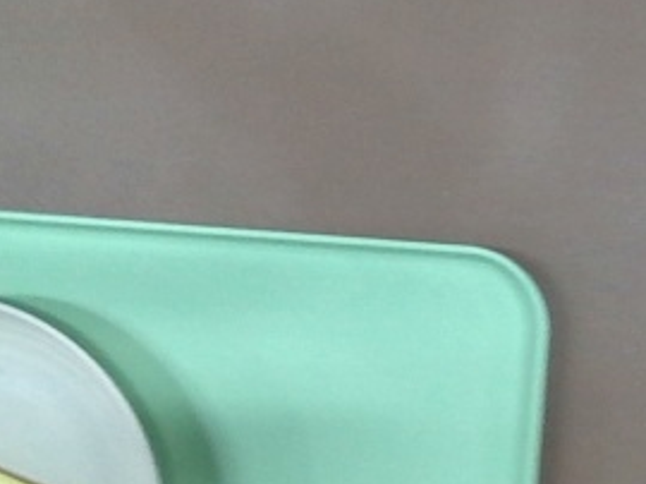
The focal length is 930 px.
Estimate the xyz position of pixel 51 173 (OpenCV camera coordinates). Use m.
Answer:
(-0.121, -0.030, 0.438)

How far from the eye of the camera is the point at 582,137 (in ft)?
1.247

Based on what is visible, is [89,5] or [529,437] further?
[89,5]

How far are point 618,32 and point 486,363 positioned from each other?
0.489 ft

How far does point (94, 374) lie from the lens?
1.392 feet

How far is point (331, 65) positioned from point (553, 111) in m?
0.098

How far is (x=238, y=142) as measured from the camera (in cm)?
41.7

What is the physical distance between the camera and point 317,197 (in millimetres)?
408

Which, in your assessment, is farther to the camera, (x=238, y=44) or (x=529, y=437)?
(x=238, y=44)

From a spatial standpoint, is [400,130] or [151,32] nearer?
[400,130]

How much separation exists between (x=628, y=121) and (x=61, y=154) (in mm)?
251

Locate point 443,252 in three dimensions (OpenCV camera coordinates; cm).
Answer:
(5.2, 0.5, 39.0)

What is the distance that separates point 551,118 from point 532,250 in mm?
56

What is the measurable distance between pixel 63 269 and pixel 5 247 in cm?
2.9

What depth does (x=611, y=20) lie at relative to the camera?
378 millimetres

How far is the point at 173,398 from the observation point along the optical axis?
0.420 metres

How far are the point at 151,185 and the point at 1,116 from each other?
79 millimetres

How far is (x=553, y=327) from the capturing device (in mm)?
381

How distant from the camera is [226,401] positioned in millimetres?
414

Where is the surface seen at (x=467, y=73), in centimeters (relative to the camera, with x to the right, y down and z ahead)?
(6.2, -7.2, 39.3)

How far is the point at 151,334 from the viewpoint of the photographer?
0.422 metres
